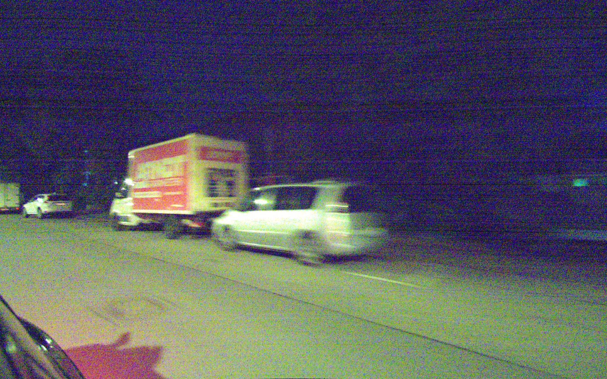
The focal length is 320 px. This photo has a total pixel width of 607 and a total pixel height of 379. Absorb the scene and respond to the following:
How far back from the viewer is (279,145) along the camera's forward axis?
71.8 ft

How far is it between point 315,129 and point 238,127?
53.0 feet

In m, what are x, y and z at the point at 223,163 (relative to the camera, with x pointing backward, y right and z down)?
(-10.38, -2.47, -0.81)

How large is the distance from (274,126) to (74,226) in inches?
514

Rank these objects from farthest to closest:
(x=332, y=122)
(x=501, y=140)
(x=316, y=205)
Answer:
(x=332, y=122) → (x=501, y=140) → (x=316, y=205)

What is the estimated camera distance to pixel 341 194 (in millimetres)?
6021

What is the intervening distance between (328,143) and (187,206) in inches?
192

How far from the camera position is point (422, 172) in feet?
36.4

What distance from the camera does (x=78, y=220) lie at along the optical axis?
21.5 metres

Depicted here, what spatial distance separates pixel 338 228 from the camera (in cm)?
593

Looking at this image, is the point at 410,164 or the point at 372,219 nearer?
the point at 372,219

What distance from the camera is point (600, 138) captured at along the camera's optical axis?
7688 mm

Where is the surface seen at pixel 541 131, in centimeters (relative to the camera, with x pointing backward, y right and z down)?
(-829, 638, -144)

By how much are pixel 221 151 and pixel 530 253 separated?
881cm

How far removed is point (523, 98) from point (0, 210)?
37376 mm

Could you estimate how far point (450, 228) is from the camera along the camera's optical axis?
30.4 ft

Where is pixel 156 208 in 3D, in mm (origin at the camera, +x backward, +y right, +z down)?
(-10851, -4898, 676)

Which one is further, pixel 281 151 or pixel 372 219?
pixel 281 151

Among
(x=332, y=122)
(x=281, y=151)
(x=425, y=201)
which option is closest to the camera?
(x=332, y=122)

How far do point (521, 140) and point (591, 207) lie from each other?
315 centimetres

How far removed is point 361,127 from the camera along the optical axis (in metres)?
9.31

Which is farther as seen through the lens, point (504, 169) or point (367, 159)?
point (367, 159)

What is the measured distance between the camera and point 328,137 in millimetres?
10069
